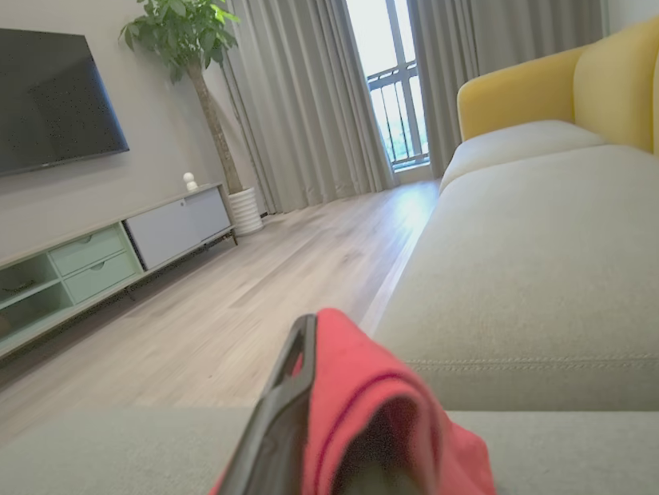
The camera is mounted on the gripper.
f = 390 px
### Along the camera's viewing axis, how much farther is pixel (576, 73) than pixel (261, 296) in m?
0.28 m

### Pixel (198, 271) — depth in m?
2.59 m

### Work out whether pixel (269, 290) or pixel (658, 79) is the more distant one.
pixel (269, 290)

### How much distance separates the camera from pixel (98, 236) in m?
2.05 m

